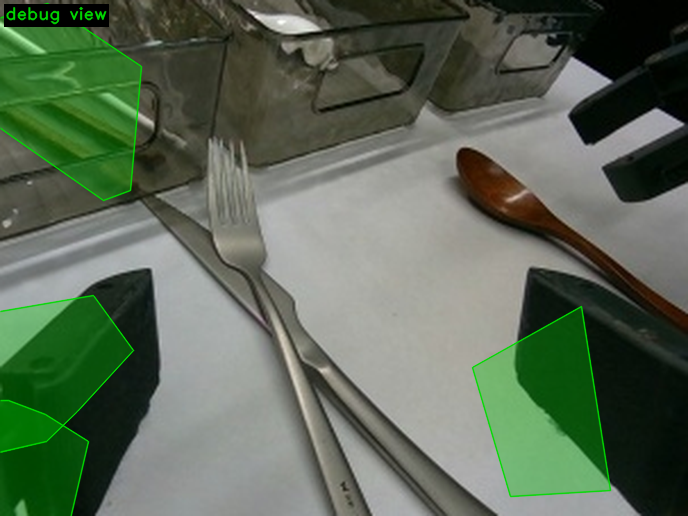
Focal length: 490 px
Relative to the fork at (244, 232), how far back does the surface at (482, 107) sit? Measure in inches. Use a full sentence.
The offset in depth of the surface at (482, 107) relative to the fork at (244, 232) is 6.9 in.
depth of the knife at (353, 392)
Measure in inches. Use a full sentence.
The knife at (353, 392) sits 7.5 in from the camera.
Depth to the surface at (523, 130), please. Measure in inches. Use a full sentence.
The estimated depth of the surface at (523, 130) from the camera is 15.8 in.
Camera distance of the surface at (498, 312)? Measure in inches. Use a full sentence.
Looking through the camera, the surface at (498, 312) is about 9.9 in away.
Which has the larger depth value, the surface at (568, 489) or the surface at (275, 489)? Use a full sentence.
Of the surface at (568, 489) and the surface at (275, 489), the one farther from the camera is the surface at (568, 489).
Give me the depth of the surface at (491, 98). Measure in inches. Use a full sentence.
The surface at (491, 98) is at a depth of 15.6 in.
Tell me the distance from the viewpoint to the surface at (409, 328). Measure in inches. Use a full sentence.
From where the picture was taken, the surface at (409, 328) is about 8.9 in away.
